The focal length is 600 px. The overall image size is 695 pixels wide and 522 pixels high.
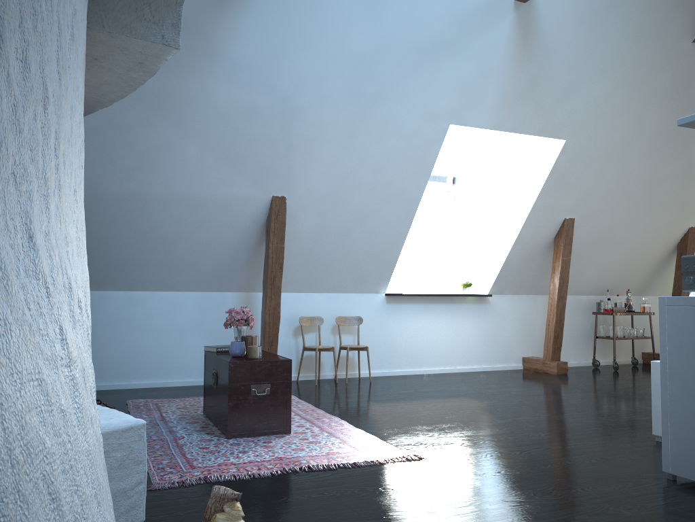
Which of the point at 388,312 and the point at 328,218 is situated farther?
the point at 388,312

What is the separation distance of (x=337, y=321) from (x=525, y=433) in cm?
295

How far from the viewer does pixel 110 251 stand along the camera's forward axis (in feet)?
18.4

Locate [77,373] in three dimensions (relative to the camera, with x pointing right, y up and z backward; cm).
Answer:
(-27, -11, -59)

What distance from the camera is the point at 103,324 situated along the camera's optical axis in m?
5.83

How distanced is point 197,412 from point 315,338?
7.05 feet

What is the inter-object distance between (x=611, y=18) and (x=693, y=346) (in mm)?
3906

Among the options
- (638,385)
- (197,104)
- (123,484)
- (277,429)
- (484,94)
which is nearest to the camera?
(123,484)

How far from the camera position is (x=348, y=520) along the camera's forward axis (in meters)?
2.45

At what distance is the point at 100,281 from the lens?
5769 millimetres

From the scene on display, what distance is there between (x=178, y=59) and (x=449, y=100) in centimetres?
248

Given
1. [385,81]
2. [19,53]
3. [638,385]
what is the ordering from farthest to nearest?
[638,385], [385,81], [19,53]

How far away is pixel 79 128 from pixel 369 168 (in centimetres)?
511

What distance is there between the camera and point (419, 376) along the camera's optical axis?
6970mm

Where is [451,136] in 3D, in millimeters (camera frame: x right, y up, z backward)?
(1086, 1298, -6272)

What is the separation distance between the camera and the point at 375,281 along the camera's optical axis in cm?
686

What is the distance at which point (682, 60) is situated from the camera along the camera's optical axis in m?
6.20

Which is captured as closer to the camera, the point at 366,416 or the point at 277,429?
the point at 277,429

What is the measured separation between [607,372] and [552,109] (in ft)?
11.3

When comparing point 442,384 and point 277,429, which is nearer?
point 277,429

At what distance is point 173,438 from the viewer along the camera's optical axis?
3805mm

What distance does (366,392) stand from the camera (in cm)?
575

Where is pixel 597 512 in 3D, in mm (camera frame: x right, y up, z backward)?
(1063, -1069, -2558)
